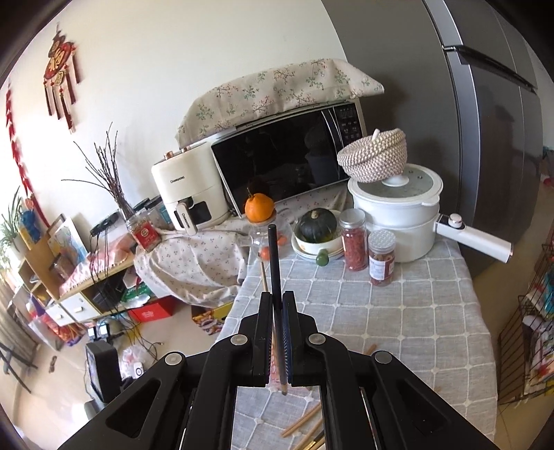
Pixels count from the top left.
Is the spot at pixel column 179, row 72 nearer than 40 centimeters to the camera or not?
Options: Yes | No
No
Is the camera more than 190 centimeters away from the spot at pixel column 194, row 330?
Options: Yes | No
No
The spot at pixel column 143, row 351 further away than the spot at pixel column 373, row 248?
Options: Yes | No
Yes
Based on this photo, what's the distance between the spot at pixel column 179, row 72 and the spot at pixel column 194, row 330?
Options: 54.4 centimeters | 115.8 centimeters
115.8 centimeters
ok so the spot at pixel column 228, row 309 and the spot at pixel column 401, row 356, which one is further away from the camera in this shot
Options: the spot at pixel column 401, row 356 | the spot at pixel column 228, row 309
the spot at pixel column 228, row 309
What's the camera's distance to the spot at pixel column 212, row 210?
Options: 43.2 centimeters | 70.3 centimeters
70.3 centimeters
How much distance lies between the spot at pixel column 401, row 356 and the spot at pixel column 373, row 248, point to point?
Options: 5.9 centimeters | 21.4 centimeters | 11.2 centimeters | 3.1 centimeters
21.4 centimeters
